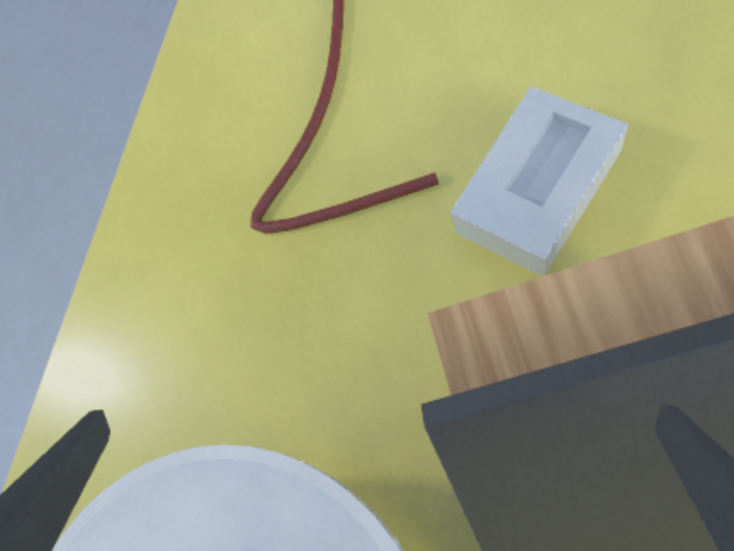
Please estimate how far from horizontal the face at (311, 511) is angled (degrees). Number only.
44

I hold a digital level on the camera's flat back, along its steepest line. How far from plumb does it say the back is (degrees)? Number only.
66

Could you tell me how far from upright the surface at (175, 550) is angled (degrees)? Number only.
52

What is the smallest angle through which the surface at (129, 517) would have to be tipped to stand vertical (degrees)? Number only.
26

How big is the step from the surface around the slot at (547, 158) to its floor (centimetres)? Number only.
0.6

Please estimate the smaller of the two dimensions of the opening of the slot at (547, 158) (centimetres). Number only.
1.7

